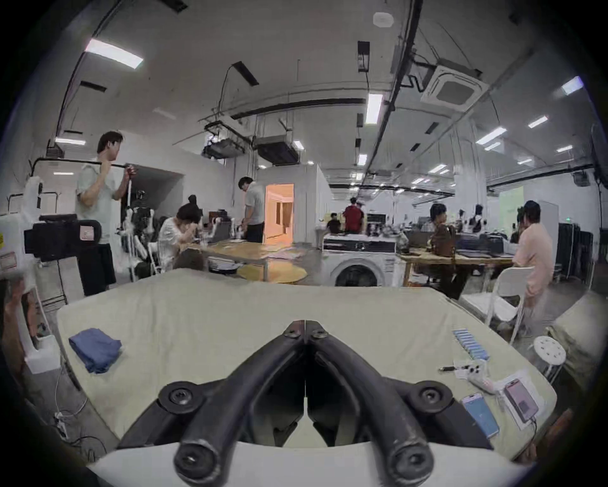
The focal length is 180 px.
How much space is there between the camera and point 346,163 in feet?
25.64

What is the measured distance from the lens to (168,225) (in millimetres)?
1521

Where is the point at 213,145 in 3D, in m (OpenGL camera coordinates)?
(-2.936, 3.196, -4.804)

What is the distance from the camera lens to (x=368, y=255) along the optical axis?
4.379ft

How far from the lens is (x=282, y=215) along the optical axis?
6.71m

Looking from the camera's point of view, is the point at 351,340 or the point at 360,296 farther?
the point at 360,296

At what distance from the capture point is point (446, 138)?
15.341ft

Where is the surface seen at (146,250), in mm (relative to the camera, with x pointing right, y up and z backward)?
(-2516, -114, -2152)

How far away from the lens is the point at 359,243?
1350 mm

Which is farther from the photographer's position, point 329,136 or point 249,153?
point 329,136

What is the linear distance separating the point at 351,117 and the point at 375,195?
140.32 inches

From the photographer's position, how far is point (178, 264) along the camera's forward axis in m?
1.58

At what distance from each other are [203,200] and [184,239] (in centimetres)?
413.5

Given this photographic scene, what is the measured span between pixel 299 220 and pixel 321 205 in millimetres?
1220

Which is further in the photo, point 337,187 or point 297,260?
point 337,187

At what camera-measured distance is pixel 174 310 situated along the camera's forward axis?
0.64 meters

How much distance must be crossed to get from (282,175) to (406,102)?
17.134 ft

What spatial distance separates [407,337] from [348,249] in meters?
0.89

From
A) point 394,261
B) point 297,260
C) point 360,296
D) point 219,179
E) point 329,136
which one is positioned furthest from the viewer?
point 329,136

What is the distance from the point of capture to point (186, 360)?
0.38 metres

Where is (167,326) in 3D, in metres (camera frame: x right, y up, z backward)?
(-0.527, -0.317, -0.515)

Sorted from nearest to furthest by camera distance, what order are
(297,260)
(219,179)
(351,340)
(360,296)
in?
1. (351,340)
2. (360,296)
3. (297,260)
4. (219,179)

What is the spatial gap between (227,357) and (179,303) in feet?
1.54
